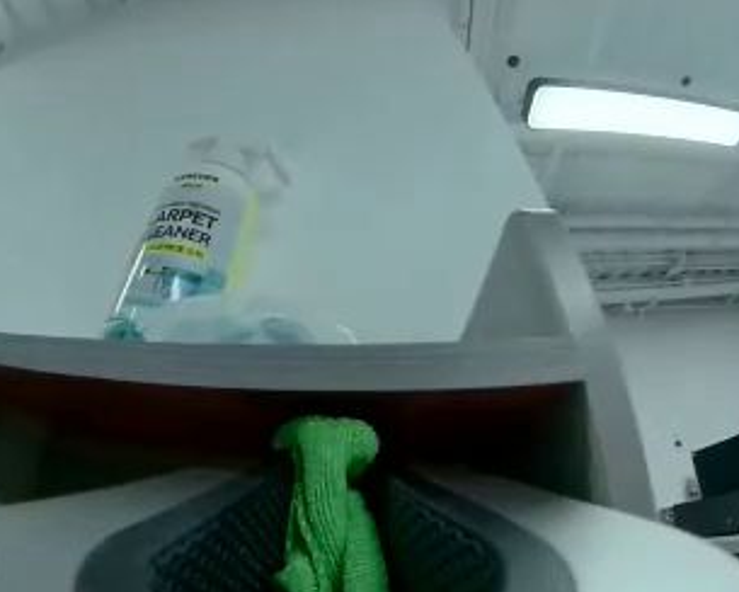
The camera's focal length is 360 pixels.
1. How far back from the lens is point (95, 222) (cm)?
Looks like 29.2 cm.
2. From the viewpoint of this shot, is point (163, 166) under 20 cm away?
No
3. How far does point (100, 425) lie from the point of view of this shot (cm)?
I'd say 14.8 cm.
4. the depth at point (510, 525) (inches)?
Around 2.6 in.
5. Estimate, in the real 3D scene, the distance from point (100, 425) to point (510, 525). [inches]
roughly 7.1 in
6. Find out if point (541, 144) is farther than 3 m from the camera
No
